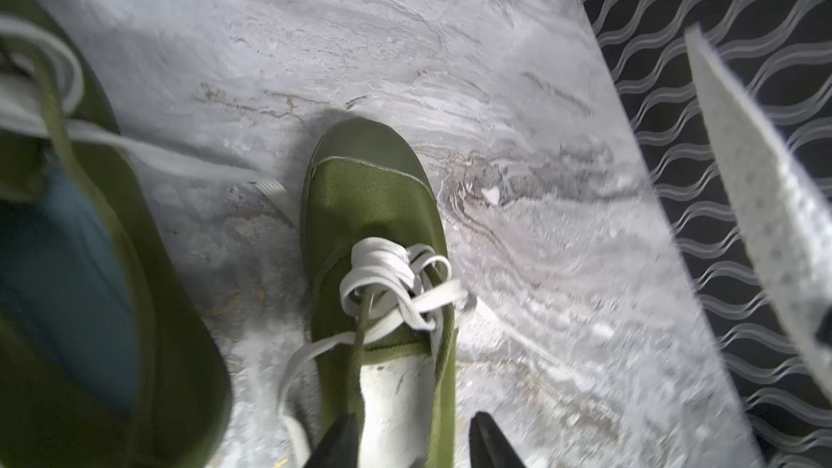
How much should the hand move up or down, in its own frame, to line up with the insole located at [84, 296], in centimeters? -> Go 0.5 cm up.
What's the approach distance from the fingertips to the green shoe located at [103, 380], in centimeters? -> 3.6 cm in the pointing direction.
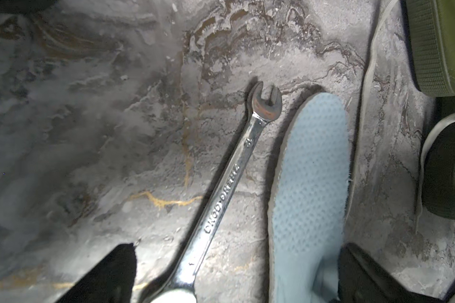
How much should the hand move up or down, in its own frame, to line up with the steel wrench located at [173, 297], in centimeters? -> Go 4.8 cm down.
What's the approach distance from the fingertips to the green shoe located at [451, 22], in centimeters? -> 19.0 cm in the pointing direction.
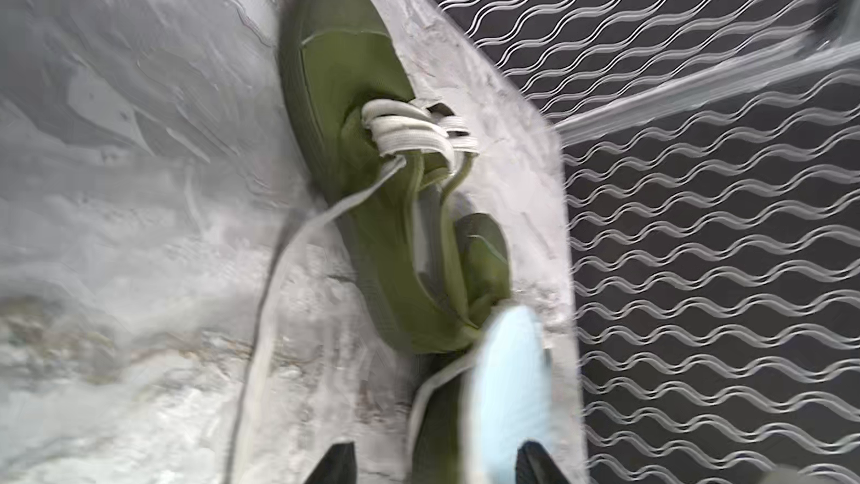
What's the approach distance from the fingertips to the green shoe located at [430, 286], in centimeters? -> 17.3 cm in the pointing direction.
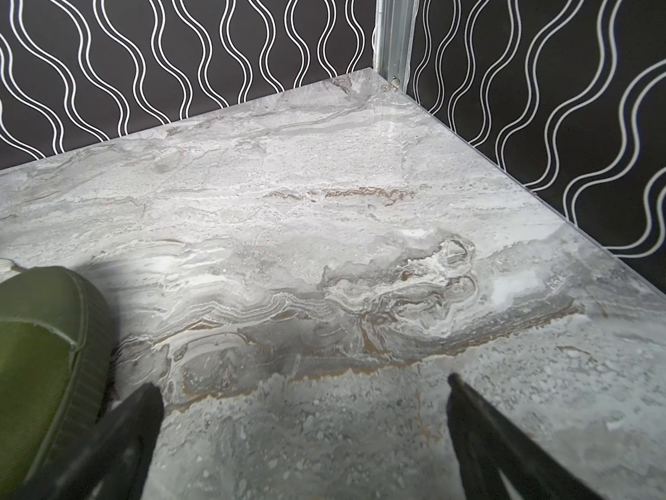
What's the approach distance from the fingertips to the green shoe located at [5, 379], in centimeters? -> 2.5 cm in the pointing direction.
